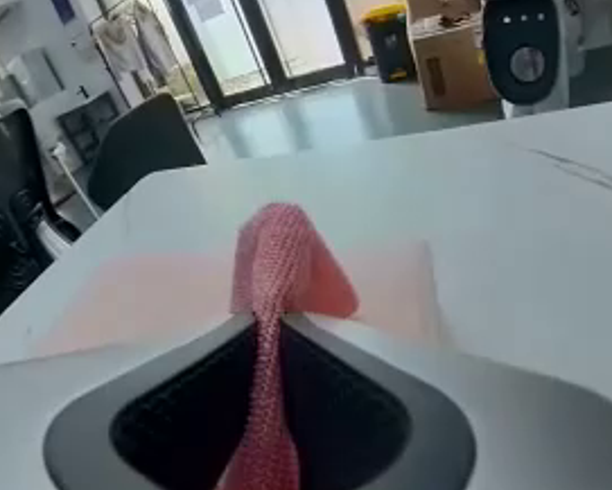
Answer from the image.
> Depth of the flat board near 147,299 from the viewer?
Roughly 308 mm from the viewpoint.
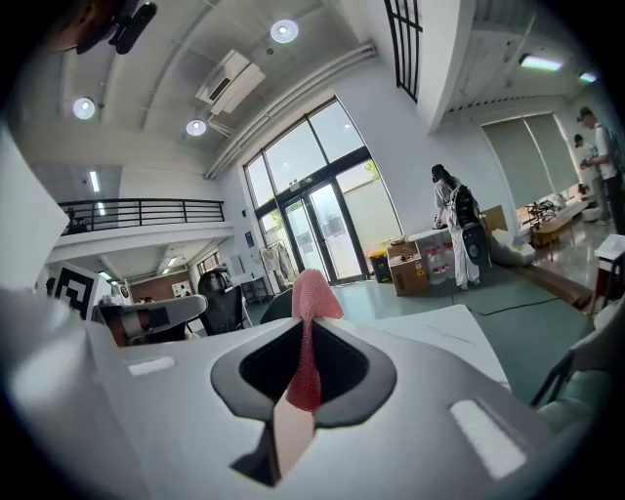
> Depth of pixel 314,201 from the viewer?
Roughly 3410 mm from the viewpoint.
